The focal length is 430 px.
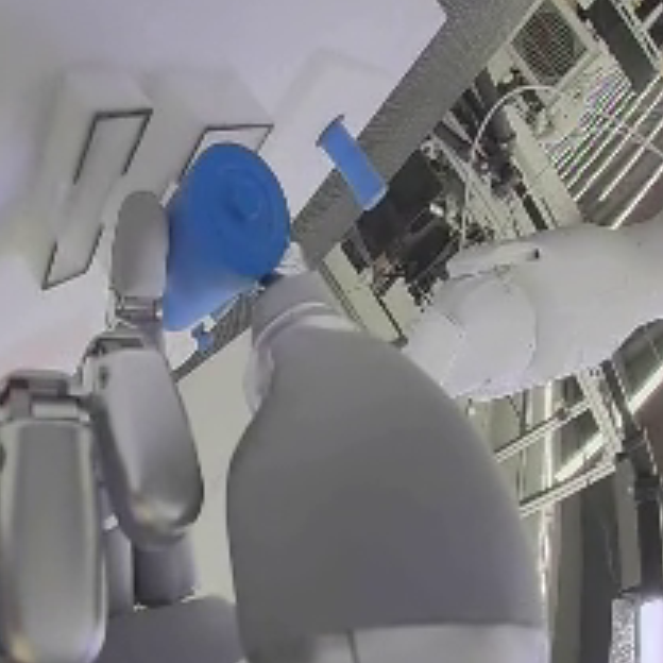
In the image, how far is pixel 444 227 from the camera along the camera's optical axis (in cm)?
190.8

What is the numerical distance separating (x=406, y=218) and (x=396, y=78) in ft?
5.51

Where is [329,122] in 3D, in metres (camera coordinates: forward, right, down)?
(0.242, 0.002, -0.096)

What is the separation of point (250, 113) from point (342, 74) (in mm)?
96

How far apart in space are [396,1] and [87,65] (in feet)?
0.57

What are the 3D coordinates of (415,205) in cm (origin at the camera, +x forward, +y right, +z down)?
(189.3, 38.2, -43.7)

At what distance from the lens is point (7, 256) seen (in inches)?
3.98

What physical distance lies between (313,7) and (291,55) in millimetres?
18

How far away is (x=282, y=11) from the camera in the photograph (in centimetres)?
13.1

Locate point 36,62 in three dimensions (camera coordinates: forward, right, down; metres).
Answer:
(0.069, -0.059, -0.048)

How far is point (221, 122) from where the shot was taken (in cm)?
11.6

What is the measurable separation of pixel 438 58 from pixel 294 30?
257 millimetres

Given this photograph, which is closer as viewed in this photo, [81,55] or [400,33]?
[81,55]

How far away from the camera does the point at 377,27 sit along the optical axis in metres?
0.20

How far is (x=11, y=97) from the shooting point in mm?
69

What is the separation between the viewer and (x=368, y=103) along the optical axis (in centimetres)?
27.8

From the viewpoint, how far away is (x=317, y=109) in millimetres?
215

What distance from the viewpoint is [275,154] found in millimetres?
212

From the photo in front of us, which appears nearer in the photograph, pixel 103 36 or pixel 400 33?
pixel 103 36

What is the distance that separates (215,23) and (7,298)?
9.8 cm
